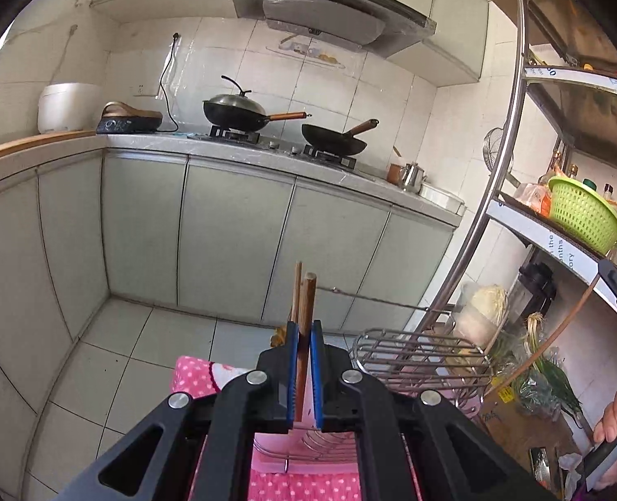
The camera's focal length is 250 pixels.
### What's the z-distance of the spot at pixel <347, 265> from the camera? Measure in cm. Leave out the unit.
106.3

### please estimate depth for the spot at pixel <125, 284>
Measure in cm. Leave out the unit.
94.6

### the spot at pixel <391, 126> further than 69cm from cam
yes

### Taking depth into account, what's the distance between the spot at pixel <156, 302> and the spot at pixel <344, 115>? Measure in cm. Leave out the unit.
140.0

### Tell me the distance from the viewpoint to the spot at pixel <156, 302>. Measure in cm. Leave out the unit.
101.2

